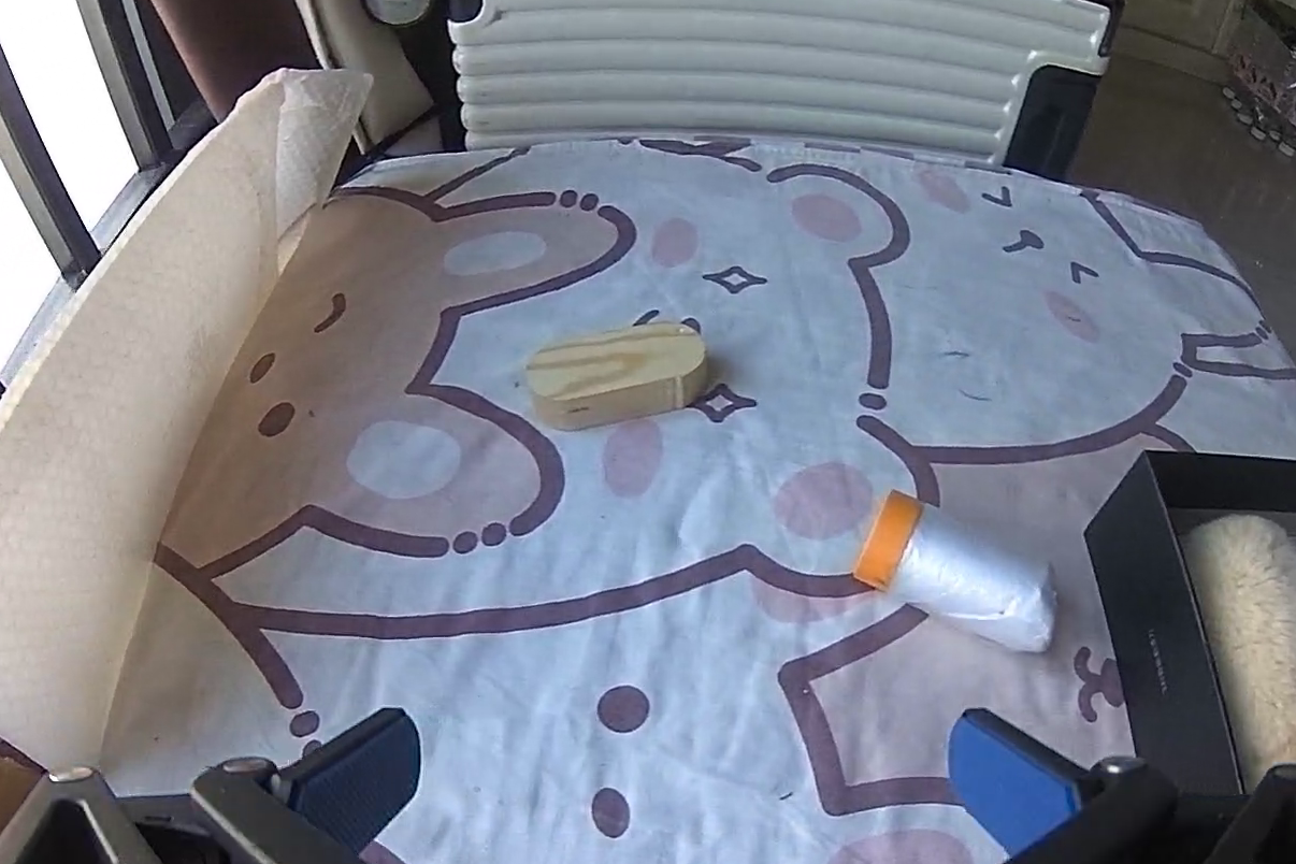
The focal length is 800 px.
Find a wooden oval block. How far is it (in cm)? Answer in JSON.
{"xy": [619, 389], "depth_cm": 38.6}
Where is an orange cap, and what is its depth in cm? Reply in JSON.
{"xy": [889, 541], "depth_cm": 32.0}
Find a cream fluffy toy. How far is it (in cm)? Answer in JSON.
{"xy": [1267, 638], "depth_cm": 25.8}
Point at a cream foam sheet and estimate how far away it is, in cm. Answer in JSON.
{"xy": [106, 434], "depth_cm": 29.0}
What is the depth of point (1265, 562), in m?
0.279
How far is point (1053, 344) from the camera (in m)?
0.443
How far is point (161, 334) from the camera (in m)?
0.321
